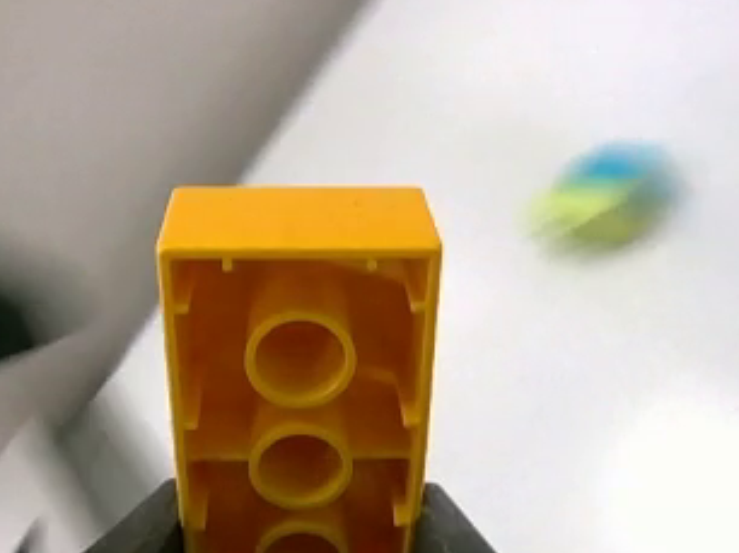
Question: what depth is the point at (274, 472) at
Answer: 0.118 meters

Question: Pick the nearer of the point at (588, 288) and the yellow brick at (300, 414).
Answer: the yellow brick at (300, 414)

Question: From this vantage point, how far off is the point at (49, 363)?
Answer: 0.770 meters

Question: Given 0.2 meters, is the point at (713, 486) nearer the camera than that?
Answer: no

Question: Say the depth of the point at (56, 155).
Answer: 0.721 meters

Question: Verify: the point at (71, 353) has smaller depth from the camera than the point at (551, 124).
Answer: no

